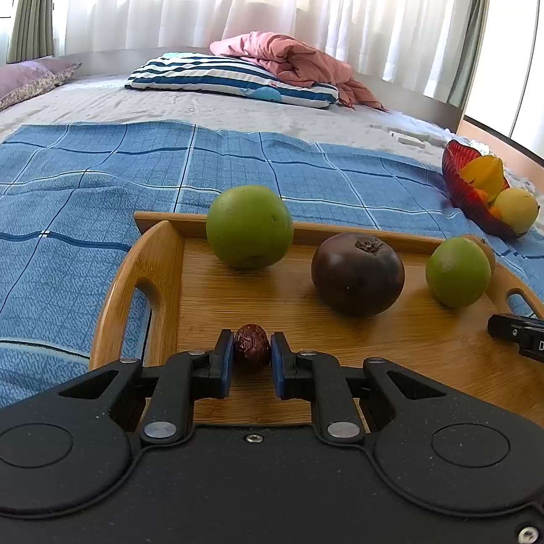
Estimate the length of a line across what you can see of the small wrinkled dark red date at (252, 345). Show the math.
True size ≈ 2.5 cm
Opposite edges: (252, 323), (252, 372)
Size in pixels = 372 - 323 = 49 px
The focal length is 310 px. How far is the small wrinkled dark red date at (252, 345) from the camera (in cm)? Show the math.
Distance = focal length · true size / size in pixels = 310 · 2.5 / 49 = 15.8 cm
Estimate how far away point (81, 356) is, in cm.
15.0
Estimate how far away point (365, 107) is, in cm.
117.7
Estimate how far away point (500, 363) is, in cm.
18.7
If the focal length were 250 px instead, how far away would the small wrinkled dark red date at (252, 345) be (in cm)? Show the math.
Distance = focal length · true size / size in pixels = 250 · 2.5 / 49 = 12.8 cm
